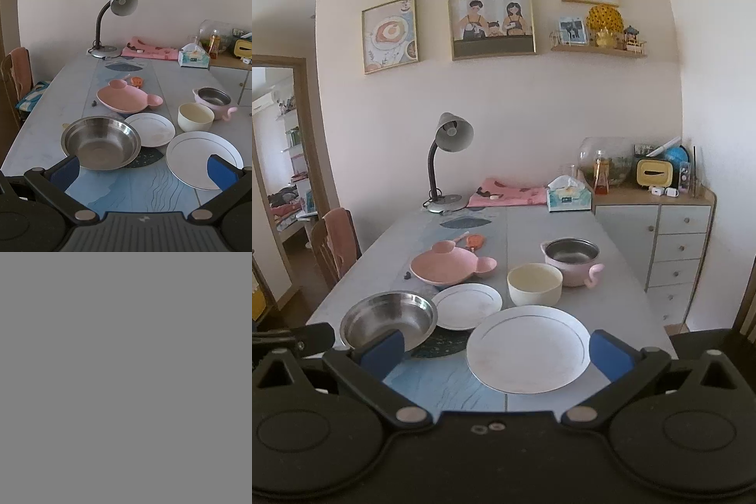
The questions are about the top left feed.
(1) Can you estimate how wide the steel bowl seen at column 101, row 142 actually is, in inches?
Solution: 7.3 inches.
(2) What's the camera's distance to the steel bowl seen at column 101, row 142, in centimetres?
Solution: 51.7 centimetres.
